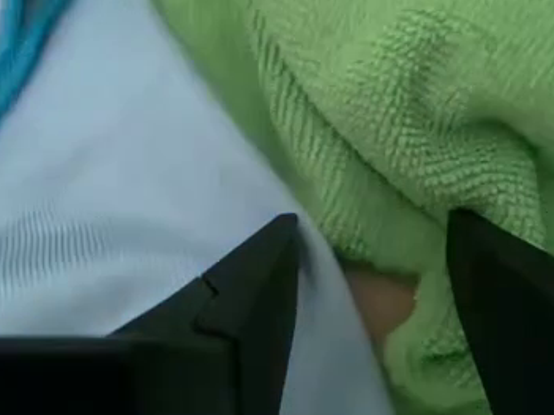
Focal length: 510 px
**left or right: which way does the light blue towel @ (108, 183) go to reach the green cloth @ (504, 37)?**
Right.

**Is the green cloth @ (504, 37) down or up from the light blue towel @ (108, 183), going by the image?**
Up.

